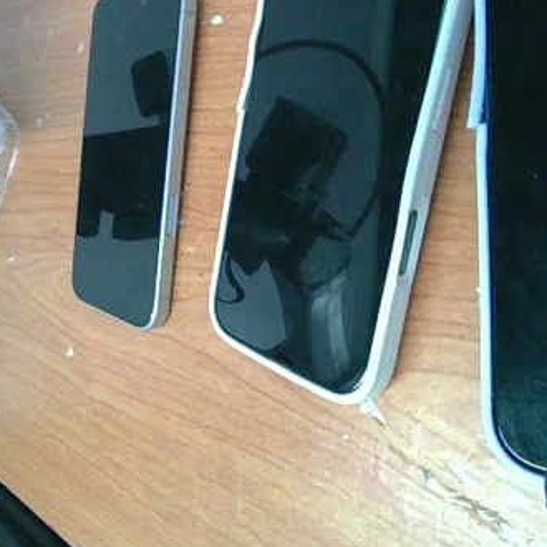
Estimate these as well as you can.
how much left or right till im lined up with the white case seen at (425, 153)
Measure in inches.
Roughly 2.0 in to the right.
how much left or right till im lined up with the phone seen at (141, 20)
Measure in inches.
Roughly 1.7 in to the left.
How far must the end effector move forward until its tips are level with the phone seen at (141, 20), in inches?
I'd say 8.4 in.
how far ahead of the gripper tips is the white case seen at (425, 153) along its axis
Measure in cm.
Around 9.6 cm to go.
